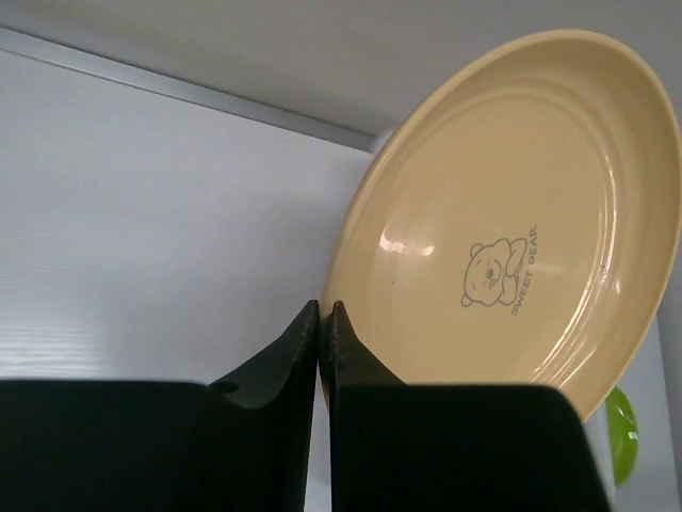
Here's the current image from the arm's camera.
Is the separation between the point at <112, 353> and the camera under 760 millimeters? Write 1 for yes and 0 for no.
1
Report the depth value at the point at <116, 244>. Use millimetres.
373
Work out how far the point at <458, 101> is from the camera's viewpoint. Use millimetres.
151
How far apart are the point at <116, 244> and the point at <7, 207> in real space, point to point in millimetres?
85
Compute the depth of the point at <529, 49> in camera coordinates. Use millimetres.
143
